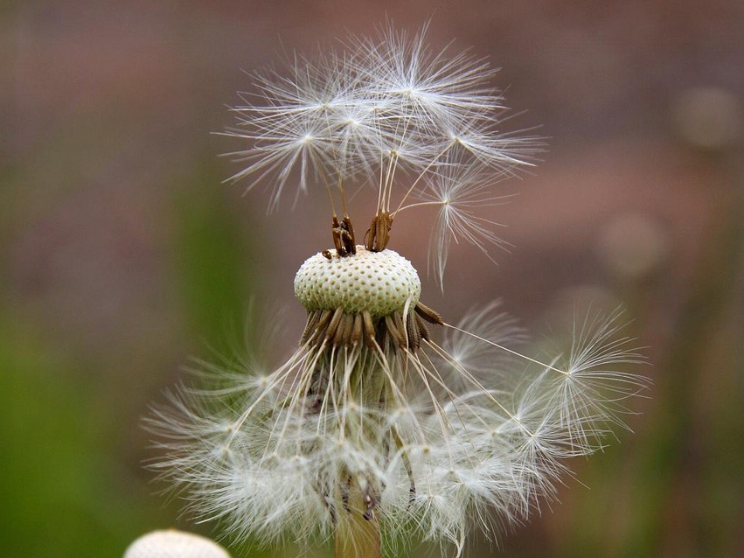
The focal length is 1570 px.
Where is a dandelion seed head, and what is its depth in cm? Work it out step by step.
Pixel: (376, 335)
Edges: (385, 545), (398, 33)
Span in the image = √((398 - 385)² + (545 - 33)²) = 512 px
True span ≈ 4.4 cm
Distance from the camera = focal length × true span / span in the image = 1570 × 4.4 / 512 = 13.5 cm
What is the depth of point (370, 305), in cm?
12.2
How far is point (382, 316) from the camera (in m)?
0.123
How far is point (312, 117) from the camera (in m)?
0.142
